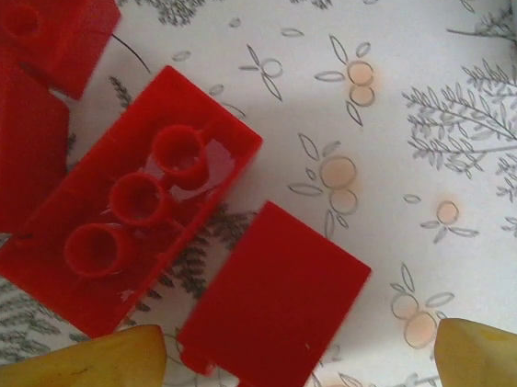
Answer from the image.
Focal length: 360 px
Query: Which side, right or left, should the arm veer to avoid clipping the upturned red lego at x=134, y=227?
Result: right
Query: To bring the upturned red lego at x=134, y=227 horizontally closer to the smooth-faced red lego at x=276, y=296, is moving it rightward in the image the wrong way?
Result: no
